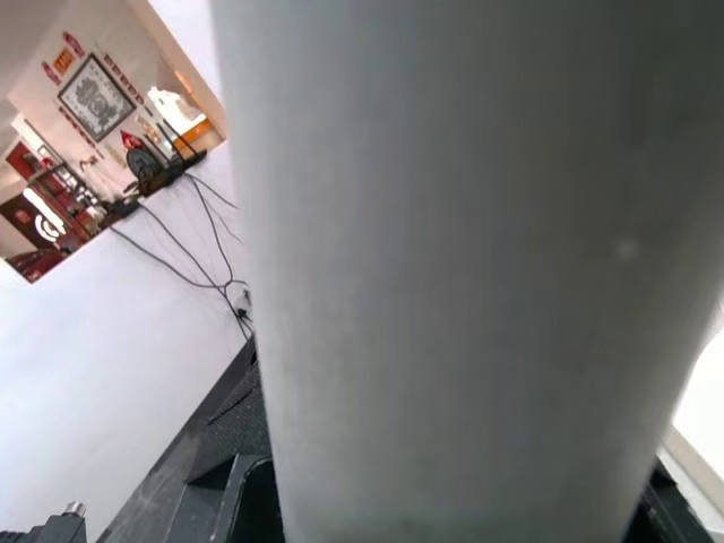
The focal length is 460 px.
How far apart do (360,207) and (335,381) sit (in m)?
0.021

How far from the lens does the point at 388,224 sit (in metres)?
0.046

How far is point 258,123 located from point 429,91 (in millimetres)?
21

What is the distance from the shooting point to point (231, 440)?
71mm

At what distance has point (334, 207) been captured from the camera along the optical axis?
0.157 feet

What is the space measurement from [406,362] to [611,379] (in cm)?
2.2

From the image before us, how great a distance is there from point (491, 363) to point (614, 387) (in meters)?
0.014

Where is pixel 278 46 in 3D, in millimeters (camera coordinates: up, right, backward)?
(24, -9, -49)

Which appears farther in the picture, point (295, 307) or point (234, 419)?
point (234, 419)

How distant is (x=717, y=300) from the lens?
0.050 meters

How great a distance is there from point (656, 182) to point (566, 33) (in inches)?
0.65

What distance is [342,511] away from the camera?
62mm

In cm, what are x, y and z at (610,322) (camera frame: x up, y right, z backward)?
(-0.5, 2.6, -4.6)

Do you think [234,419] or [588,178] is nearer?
[588,178]

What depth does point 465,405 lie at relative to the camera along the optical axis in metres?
0.051

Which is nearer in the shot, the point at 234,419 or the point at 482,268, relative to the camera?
the point at 482,268

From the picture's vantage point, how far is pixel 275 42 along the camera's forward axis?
1.94 inches

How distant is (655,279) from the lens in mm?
46

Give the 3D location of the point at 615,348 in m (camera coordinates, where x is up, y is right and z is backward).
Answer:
(-0.008, 0.027, -0.048)

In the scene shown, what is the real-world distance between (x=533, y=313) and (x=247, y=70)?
42 mm

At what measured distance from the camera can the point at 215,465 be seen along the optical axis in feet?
0.224
